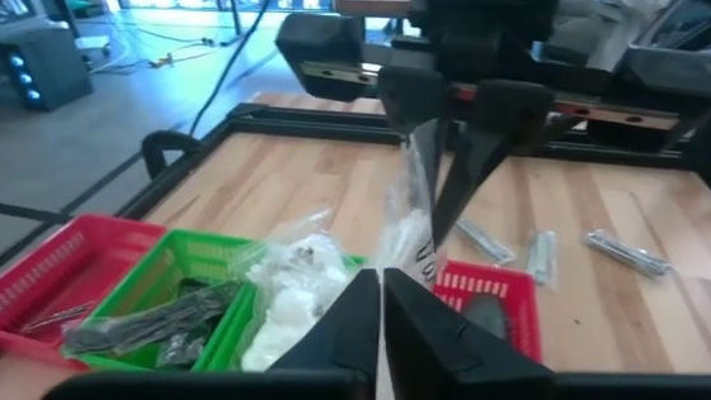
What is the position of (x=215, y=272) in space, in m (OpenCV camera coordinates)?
(-0.146, 0.076, 0.423)

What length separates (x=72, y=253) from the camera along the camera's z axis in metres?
0.430

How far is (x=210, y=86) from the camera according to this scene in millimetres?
3532

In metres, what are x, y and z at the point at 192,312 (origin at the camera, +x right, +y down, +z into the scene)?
(-0.143, 0.099, 0.355)

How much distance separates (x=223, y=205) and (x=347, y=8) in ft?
5.080

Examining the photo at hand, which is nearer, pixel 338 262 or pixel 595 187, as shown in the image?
pixel 338 262

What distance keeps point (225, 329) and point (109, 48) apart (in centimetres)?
498.4

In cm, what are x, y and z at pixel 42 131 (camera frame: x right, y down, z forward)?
(-225.0, -49.6, 288.6)

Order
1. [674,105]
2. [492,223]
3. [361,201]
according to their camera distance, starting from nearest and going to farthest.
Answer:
[674,105]
[492,223]
[361,201]

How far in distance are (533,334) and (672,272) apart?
23.3 cm

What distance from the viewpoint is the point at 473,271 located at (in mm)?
364

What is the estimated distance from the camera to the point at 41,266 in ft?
1.305

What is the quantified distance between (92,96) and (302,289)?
12.805 ft

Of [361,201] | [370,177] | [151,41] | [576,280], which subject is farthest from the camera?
[151,41]

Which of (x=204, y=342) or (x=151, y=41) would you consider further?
(x=151, y=41)

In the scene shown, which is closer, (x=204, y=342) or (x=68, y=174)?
(x=204, y=342)

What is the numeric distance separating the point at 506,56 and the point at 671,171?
56.7cm

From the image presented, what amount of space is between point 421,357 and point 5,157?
3381 millimetres

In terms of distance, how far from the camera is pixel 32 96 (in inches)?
123.66

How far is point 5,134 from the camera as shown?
284.0cm

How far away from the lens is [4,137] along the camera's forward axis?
9.255 feet

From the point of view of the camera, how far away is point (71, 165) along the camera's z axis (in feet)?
8.056

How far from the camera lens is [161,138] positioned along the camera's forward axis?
2.084 feet
